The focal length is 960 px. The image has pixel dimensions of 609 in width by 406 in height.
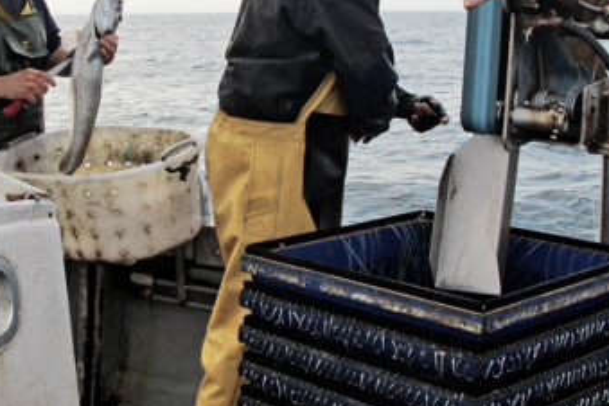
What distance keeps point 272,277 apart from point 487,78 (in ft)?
2.41

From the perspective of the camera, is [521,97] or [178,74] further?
[178,74]

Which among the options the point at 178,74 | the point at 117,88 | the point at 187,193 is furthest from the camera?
the point at 178,74

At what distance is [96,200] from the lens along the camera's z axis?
3.08 meters

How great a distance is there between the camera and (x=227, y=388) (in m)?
2.92

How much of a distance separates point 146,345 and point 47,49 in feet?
4.12

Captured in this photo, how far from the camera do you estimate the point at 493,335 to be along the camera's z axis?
2059 millimetres

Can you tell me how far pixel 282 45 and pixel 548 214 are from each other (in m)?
7.71

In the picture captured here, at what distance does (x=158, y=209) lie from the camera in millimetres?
3161

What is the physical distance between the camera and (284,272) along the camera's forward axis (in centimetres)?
237

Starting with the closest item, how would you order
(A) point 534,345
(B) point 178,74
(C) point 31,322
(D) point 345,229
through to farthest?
(C) point 31,322
(A) point 534,345
(D) point 345,229
(B) point 178,74

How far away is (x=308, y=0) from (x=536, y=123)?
30.7 inches

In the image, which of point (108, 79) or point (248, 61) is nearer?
point (248, 61)

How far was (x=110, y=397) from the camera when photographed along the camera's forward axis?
395 centimetres

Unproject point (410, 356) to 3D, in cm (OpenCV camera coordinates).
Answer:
(22, 32, 214)

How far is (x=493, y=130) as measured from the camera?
2.47 m

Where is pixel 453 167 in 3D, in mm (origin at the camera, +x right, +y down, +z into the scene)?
(392, -97, 2613)

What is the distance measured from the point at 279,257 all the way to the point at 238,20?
0.97 m

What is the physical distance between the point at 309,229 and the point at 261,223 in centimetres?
16

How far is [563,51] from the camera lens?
254cm

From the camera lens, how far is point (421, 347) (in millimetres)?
2107

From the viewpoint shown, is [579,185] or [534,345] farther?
[579,185]

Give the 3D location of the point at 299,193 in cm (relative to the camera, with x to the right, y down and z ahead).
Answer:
(-2, -3, 292)
